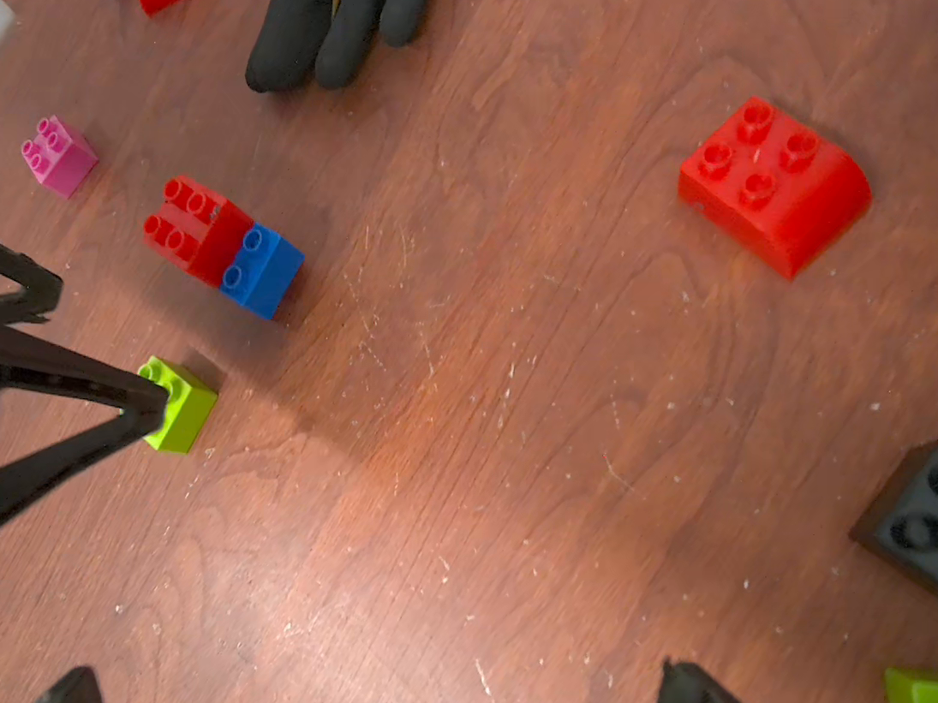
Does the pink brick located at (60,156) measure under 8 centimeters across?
Yes

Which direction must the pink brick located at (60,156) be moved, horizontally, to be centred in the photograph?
Right

